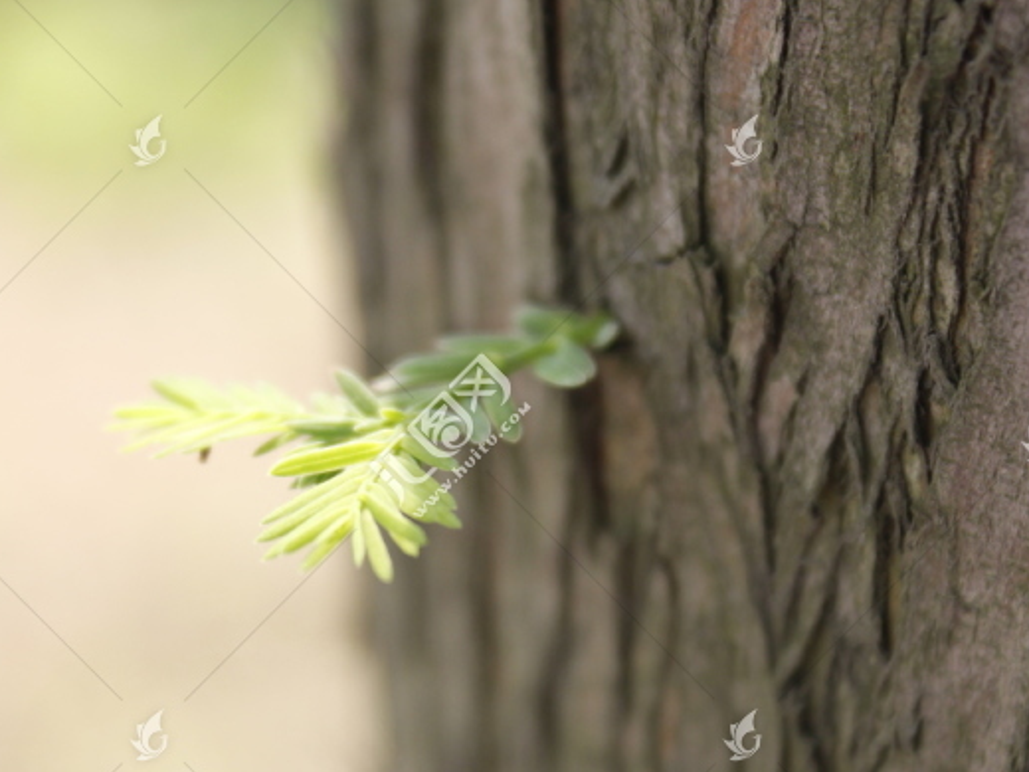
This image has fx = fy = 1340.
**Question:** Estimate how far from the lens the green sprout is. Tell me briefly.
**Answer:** Looks like 5.9 in.

